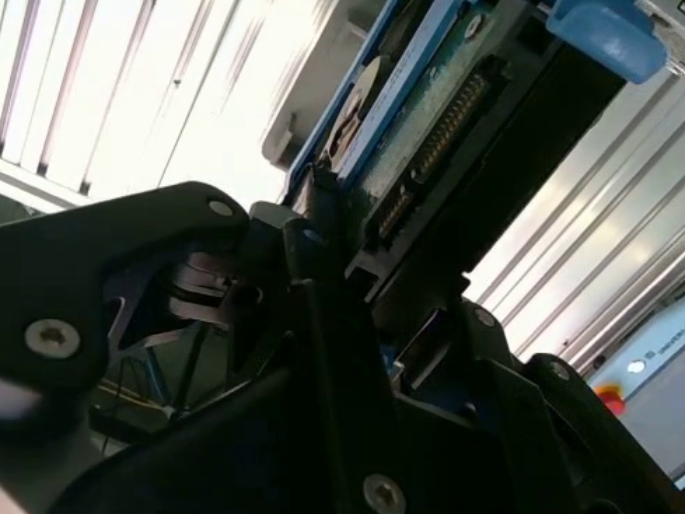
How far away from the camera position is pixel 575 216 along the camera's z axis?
0.531m

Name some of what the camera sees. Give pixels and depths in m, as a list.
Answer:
- disk [447,111]: 0.113 m

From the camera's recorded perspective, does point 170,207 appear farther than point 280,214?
No

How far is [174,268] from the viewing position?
0.102 meters

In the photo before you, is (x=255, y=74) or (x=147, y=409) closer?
(x=255, y=74)

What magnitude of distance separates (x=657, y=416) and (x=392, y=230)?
25.16 inches

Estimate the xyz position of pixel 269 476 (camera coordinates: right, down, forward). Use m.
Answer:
(-0.009, 0.027, 0.068)

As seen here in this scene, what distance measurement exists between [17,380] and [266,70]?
43.2 centimetres

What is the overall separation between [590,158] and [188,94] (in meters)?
0.358

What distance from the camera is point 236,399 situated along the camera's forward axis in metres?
0.077

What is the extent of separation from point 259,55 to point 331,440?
43.1 centimetres

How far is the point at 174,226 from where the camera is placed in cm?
9.8

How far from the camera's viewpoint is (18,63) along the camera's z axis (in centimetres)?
45.3

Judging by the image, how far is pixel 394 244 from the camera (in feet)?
0.393

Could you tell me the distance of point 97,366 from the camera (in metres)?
0.068

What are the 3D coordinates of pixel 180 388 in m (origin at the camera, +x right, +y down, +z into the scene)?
(-0.454, 0.368, 1.538)

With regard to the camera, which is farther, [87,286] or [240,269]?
[240,269]

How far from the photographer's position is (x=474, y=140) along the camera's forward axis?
0.353 ft
